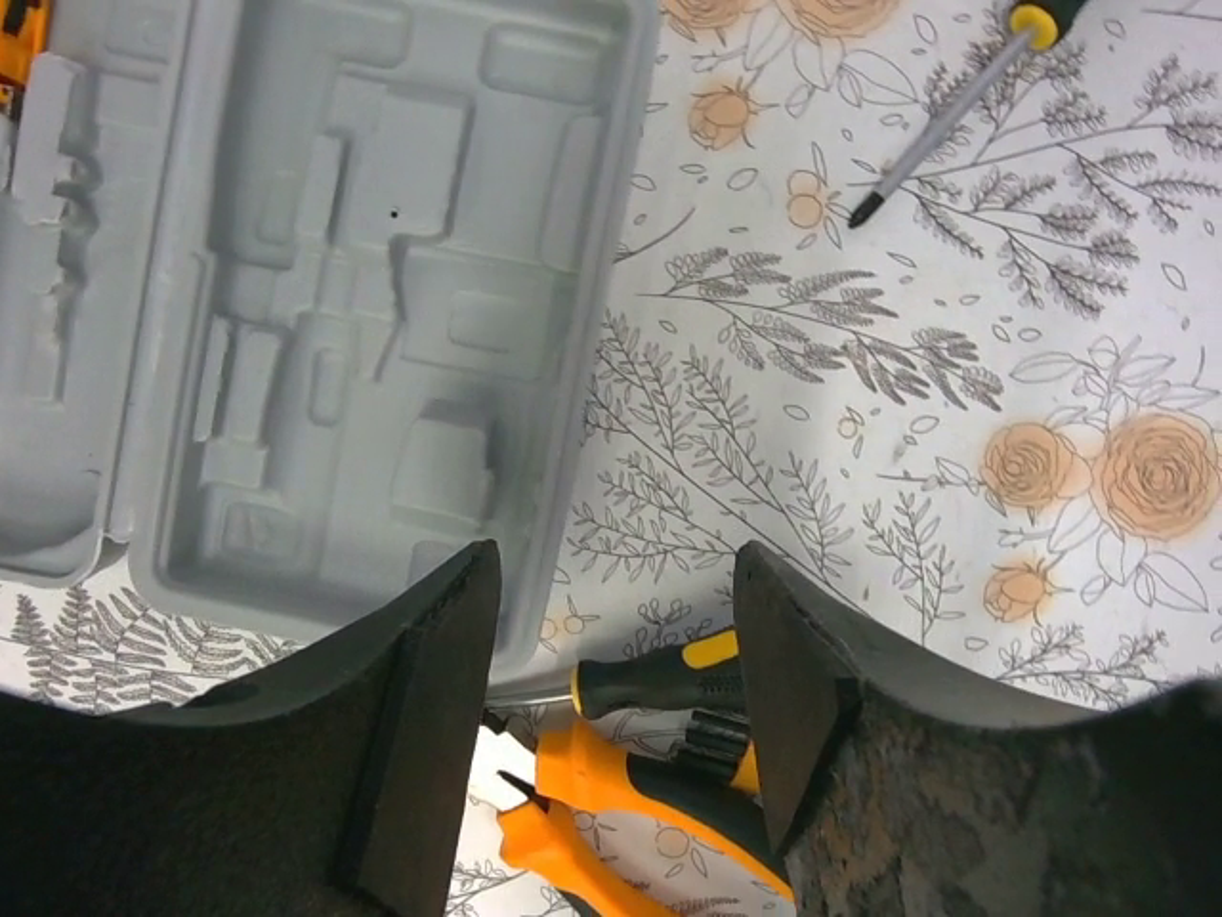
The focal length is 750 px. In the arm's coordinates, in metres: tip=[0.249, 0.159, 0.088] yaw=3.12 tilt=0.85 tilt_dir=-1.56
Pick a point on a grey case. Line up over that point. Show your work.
Grey case: at (308, 230)
Spot straight below the gripper: (626, 519)
Offset right in the picture ≈ -0.094 m
Offset up in the picture ≈ 0.087 m
Picture right, in the arm's axes = (cos(yaw), sin(yaw)) = (cos(3.12), sin(3.12)) = (-1.000, 0.022)
Picture up, in the arm's axes = (-sin(yaw), cos(yaw)) = (-0.022, -1.000)
Move = offset right · picture right + offset up · picture up = -0.094 · (-1.000, 0.022) + 0.087 · (-0.022, -1.000) = (0.092, -0.089) m
Goal = tip + move = (0.249, 0.159) + (0.092, -0.089) = (0.341, 0.070) m
Distance to move = √(0.092² + (-0.089)²) = 0.128 m
Lined up before moving (within 0.02 m)? 0.128 ≥ 0.02, so no
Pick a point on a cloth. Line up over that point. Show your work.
Cloth: at (951, 402)
Spot straight below the gripper: (626, 519)
Offset right in the picture ≈ 0.099 m
Offset up in the picture ≈ 0.037 m
Picture right, in the arm's axes = (cos(yaw), sin(yaw)) = (cos(3.12), sin(3.12)) = (-1.000, 0.022)
Picture up, in the arm's axes = (-sin(yaw), cos(yaw)) = (-0.022, -1.000)
Move = offset right · picture right + offset up · picture up = 0.099 · (-1.000, 0.022) + 0.037 · (-0.022, -1.000) = (-0.100, -0.035) m
Goal = tip + move = (0.249, 0.159) + (-0.100, -0.035) = (0.149, 0.124) m
Distance to move = √((-0.100)² + (-0.035)²) = 0.106 m
Lined up before moving (within 0.02 m)? 0.106 ≥ 0.02, so no
